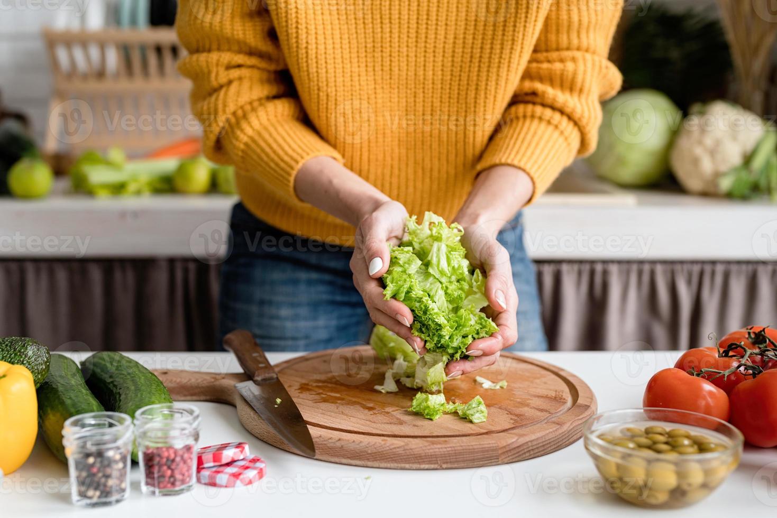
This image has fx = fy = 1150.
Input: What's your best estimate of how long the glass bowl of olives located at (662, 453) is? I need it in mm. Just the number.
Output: 131
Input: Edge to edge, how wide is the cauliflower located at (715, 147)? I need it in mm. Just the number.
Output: 185
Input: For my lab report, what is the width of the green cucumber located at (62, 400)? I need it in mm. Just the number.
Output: 63
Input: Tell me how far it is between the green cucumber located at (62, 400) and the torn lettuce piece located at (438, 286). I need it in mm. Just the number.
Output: 395
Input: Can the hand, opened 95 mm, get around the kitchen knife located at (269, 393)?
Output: yes
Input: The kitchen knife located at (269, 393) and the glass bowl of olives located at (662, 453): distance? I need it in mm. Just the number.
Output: 406
